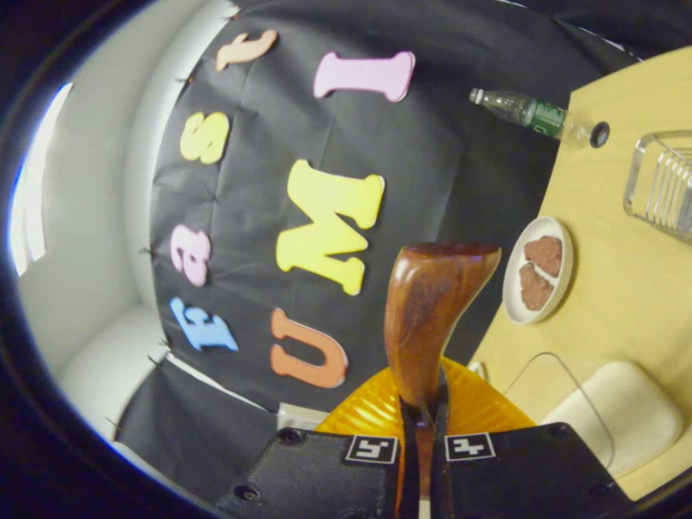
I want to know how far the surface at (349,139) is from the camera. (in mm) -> 662 mm
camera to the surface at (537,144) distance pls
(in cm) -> 48.0 cm
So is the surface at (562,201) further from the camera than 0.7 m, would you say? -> Nope
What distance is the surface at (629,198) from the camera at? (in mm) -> 183 mm
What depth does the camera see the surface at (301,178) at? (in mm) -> 751 mm
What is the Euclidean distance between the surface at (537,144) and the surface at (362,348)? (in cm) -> 80.1 cm
